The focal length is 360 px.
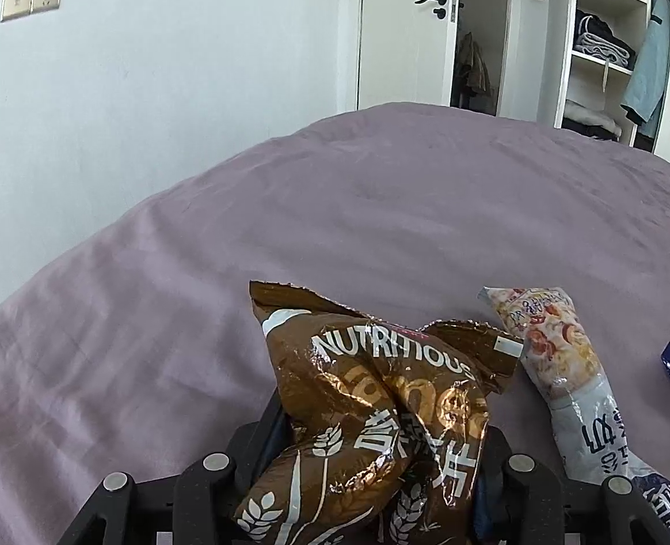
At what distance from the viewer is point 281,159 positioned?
0.35 meters

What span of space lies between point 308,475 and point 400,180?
0.880 feet

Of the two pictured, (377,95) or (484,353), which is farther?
(377,95)

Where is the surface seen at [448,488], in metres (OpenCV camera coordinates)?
(0.024, 0.047, 0.063)

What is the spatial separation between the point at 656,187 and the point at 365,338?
62.3 centimetres

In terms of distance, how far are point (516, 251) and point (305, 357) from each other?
0.539 ft

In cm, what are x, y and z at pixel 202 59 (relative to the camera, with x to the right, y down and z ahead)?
(-43.8, -69.6, 94.2)

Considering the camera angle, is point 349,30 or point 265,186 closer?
point 265,186

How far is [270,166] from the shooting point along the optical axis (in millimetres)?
333

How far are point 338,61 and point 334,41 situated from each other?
0.13 metres

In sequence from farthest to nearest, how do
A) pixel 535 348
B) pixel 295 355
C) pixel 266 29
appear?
pixel 266 29
pixel 535 348
pixel 295 355

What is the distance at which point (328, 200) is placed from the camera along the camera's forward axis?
0.835ft

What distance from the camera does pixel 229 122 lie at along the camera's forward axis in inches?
45.61

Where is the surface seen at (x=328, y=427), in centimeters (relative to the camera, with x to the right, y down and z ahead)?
(-0.2, 3.7, 8.0)

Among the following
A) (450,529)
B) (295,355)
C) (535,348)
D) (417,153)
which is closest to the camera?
(450,529)

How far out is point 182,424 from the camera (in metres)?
0.10

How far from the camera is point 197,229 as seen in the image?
22.6cm

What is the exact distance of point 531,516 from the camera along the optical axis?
0.157 ft

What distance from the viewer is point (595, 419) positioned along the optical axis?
8.4cm

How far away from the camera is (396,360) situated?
84 mm

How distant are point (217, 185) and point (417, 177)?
0.18 meters

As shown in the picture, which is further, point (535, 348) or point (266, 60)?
point (266, 60)

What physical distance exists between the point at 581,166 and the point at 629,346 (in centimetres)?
41.9
